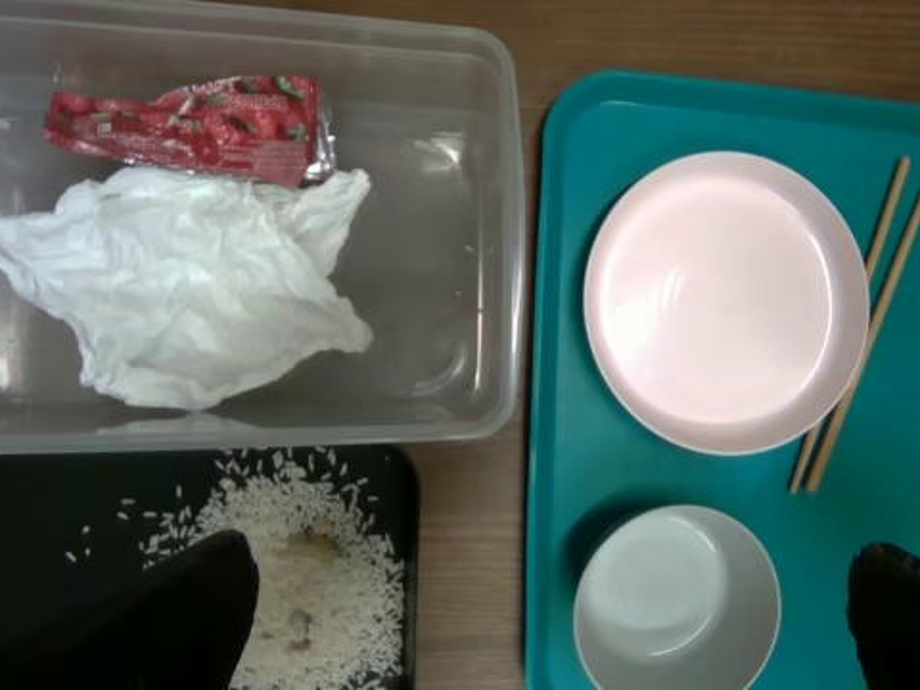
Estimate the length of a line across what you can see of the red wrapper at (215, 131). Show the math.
Real size ≈ 13.1 cm
Endpoints: (45, 131), (324, 131)
Apparent size = 324 − 45 = 279 px
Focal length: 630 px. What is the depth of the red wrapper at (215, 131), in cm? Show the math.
Depth = focal length × real size / apparent size = 630 × 13.1 / 279 = 29.6 cm
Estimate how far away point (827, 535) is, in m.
0.41
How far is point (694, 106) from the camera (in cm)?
40.2
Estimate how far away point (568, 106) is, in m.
0.38
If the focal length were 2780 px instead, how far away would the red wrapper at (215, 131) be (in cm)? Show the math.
Depth = focal length × real size / apparent size = 2780 × 13.1 / 279 = 130.5 cm
